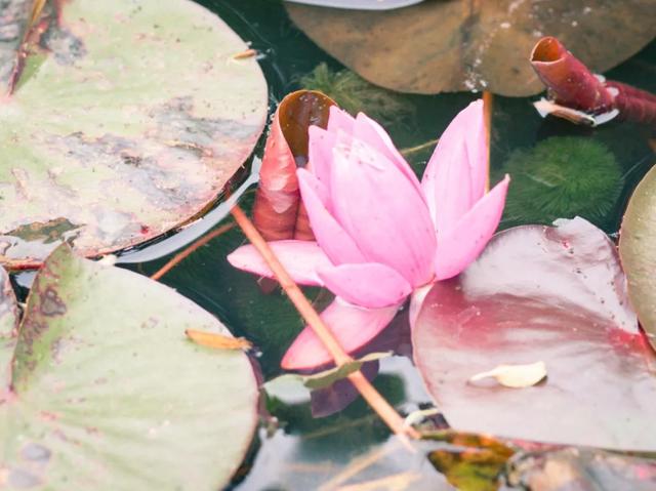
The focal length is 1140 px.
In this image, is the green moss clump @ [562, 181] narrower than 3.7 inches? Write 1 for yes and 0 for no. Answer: 1
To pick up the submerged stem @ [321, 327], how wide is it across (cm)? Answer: about 0.5 centimeters
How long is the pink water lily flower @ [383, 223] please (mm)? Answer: about 134 millimeters
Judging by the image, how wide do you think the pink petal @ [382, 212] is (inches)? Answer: about 1.3 inches
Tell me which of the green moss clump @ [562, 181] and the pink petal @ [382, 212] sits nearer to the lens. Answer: the pink petal
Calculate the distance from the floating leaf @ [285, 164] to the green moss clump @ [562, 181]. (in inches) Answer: about 5.7 inches
